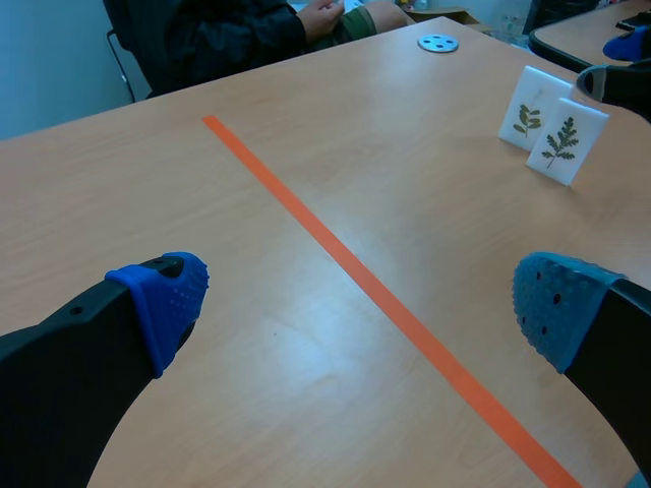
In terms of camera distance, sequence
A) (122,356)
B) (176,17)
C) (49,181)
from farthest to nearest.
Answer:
1. (176,17)
2. (49,181)
3. (122,356)

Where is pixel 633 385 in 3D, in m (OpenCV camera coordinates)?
(0.061, 0.027, 0.079)

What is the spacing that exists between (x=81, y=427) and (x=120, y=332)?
18 millimetres

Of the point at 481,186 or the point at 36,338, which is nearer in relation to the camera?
the point at 36,338

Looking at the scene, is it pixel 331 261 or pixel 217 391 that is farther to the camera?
pixel 331 261

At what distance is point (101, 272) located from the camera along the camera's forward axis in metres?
0.370

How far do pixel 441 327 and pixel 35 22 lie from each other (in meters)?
1.033

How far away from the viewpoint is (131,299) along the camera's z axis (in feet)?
0.276

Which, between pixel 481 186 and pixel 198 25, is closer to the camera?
pixel 481 186

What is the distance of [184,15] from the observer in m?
0.718

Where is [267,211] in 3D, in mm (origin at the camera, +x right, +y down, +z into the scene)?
(-66, -43, 426)

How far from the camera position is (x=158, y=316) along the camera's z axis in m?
0.091

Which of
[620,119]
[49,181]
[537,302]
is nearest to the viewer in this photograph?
[537,302]

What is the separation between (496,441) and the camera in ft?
0.933

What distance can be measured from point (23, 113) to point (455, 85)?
966 millimetres

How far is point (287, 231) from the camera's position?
16.08 inches

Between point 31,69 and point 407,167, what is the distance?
2.993ft

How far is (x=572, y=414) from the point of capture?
0.298m

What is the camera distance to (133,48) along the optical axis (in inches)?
31.46

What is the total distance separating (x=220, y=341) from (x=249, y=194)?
177 millimetres

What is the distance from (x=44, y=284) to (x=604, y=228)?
0.563 meters

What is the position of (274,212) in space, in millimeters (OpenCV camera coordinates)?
(-58, -42, 425)

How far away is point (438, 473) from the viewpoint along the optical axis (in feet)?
0.887
